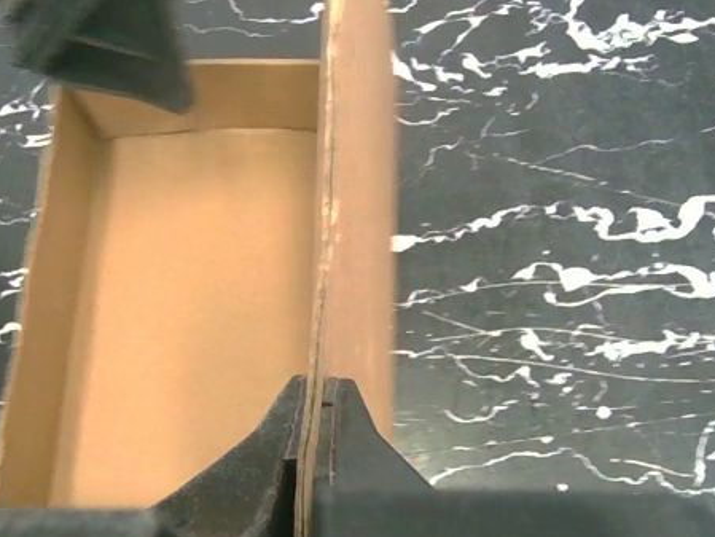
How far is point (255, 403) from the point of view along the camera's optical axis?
0.380 meters

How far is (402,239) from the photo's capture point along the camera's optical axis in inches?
16.44

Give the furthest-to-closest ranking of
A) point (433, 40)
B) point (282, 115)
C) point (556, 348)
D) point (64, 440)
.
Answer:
point (433, 40), point (282, 115), point (556, 348), point (64, 440)

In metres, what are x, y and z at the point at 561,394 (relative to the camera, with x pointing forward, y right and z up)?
(0.386, 0.115, -0.071)

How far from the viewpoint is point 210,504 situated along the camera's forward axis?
7.7 cm

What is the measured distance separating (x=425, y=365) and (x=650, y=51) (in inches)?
10.37

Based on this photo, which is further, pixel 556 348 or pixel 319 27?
pixel 319 27

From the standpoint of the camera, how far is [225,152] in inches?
17.00

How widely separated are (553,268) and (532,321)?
36 mm

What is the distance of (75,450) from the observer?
36.8 cm

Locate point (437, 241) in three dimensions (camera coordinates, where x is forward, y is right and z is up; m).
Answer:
(0.418, 0.048, 0.016)

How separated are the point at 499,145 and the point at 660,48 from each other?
134 millimetres

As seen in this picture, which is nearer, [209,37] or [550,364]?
[550,364]

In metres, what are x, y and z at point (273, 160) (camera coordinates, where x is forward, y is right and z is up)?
(0.430, -0.052, 0.066)

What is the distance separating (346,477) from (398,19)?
1.426 feet

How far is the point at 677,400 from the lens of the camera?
0.384 meters

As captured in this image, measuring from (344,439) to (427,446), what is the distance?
0.285 metres

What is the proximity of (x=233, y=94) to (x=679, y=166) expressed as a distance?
27.8cm

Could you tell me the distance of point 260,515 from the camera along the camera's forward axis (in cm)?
7.3

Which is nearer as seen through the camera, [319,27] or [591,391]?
[591,391]

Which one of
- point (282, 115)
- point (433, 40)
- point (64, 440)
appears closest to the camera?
point (64, 440)

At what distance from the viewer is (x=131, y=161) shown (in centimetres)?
43.0

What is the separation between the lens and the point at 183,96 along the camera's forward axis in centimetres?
32.5
